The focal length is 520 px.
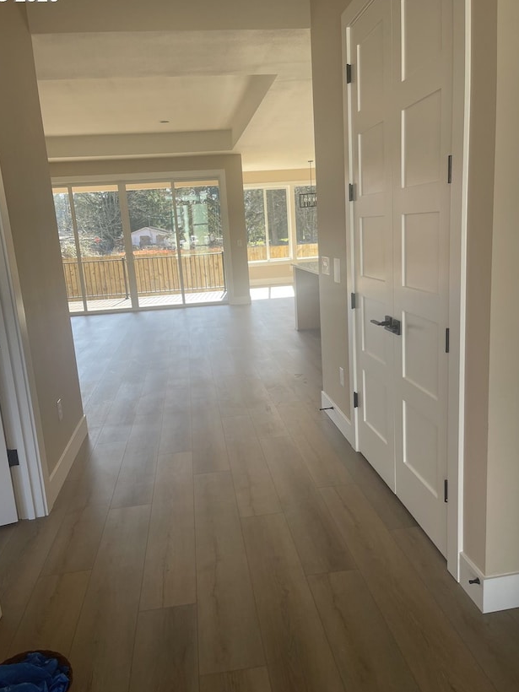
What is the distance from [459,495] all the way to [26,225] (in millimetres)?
2475

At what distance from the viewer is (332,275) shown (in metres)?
3.36

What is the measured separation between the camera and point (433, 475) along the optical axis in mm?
2131

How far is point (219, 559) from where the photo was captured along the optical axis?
7.30 feet

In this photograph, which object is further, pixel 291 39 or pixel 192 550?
pixel 291 39

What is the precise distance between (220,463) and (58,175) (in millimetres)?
7310

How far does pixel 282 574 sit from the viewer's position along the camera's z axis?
2.10 meters

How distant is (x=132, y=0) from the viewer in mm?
3191

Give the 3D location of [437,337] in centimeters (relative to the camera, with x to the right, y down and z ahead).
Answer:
(68, -3, 199)

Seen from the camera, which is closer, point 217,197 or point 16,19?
point 16,19

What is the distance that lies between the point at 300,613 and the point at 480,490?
772 millimetres

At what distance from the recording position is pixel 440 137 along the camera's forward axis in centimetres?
183

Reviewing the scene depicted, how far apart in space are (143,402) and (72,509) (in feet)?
5.57

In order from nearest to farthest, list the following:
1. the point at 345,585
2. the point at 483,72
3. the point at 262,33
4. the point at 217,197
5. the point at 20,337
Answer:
the point at 483,72 < the point at 345,585 < the point at 20,337 < the point at 262,33 < the point at 217,197

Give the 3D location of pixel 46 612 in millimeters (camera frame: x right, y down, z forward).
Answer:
(-799, 1001, 1966)

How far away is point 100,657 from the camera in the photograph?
1.74 m

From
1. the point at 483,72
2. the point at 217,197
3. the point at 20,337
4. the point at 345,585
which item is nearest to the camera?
the point at 483,72

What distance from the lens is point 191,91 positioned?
5.84 meters

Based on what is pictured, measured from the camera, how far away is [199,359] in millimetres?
5675

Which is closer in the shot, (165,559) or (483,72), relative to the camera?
(483,72)

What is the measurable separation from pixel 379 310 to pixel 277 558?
126 centimetres

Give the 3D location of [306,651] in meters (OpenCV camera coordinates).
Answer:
(0.15, 1.00, 1.71)

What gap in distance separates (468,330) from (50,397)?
7.42 feet
